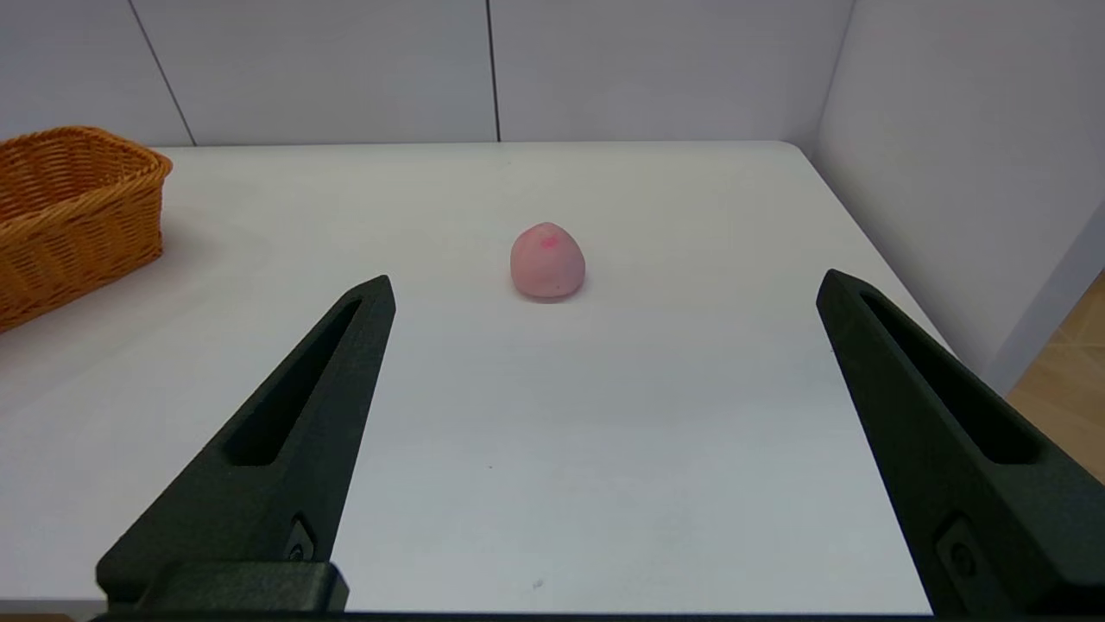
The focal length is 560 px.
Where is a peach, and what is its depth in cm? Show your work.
Pixel: (547, 261)
Endpoints: (547, 222), (547, 302)
Span in pixels = 302 − 222 = 80 px
True span ≈ 6.0 cm
Depth = focal length × true span / span in pixels = 560 × 6.0 / 80 = 42.0 cm
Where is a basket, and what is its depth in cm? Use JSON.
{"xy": [69, 206], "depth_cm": 41.1}
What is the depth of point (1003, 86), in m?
0.39
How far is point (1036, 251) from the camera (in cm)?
36.2
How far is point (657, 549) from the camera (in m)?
0.28
